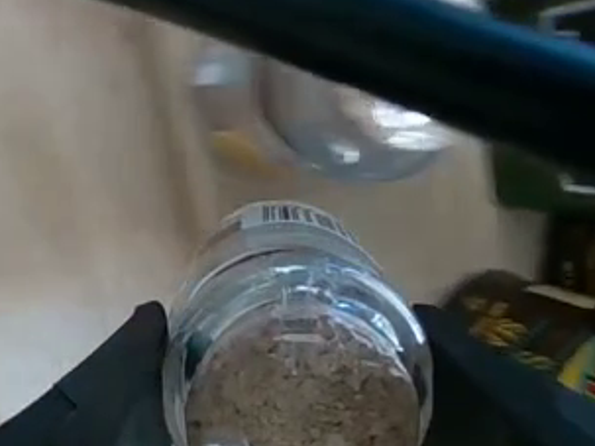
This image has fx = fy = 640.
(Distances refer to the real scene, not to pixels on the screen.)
Operator: Distance from pixel (110, 173) to pixel (71, 146)? Use a full sentence.
Robot: The distance separating pixel (71, 146) and pixel (110, 173) is roughly 0.014 metres.
Operator: Could you estimate how far pixel (97, 109) is from the camera? Use a full sentence.
Robot: Along the camera's viewing axis, pixel (97, 109) is 0.181 metres out.
Operator: What distance separates pixel (486, 376) from pixel (552, 429)? Use a full sentence.
Robot: Going straight from pixel (486, 376) to pixel (552, 429) covers 0.013 metres.
